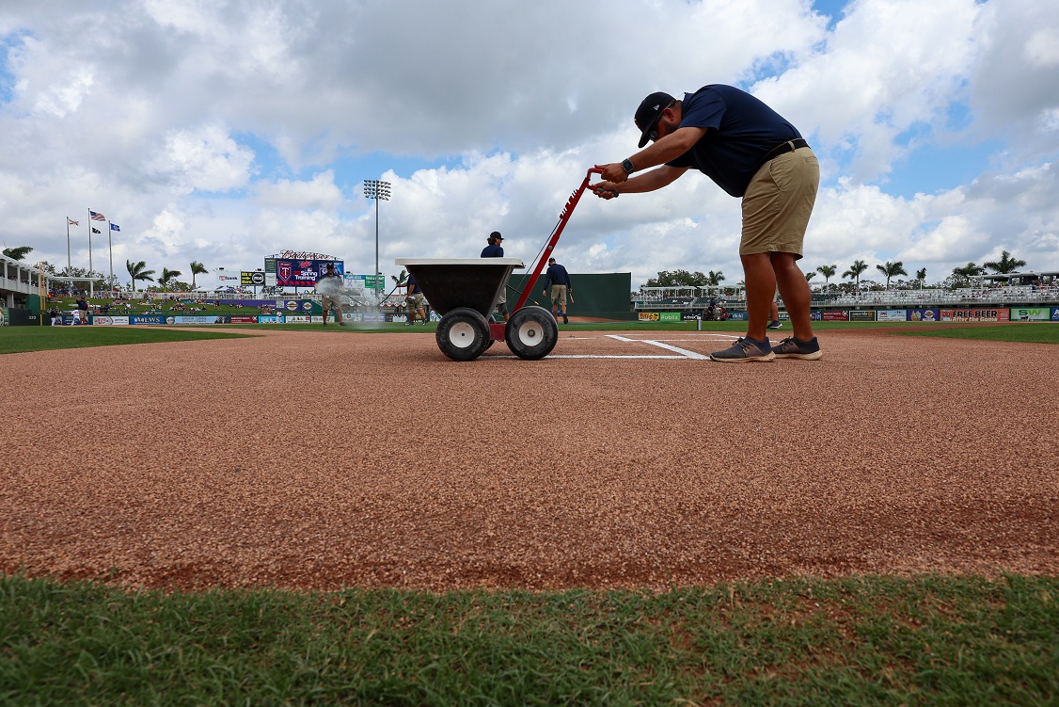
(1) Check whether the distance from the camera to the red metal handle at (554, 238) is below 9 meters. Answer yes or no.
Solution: Yes.
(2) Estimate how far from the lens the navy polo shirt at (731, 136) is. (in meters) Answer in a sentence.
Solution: The camera sees the navy polo shirt at (731, 136) at a depth of 3.63 meters.
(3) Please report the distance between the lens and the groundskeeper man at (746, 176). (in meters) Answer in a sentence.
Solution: Measured from the camera, the groundskeeper man at (746, 176) is 3.69 meters away.
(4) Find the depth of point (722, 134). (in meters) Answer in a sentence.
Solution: Point (722, 134) lies at roughly 3.65 meters from the camera.
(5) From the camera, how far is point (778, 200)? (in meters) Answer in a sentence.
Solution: The distance between the lens and point (778, 200) is 3.54 meters.
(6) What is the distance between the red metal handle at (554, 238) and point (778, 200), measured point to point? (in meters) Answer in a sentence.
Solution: The vector from the red metal handle at (554, 238) to point (778, 200) has a length of 1.30 meters.
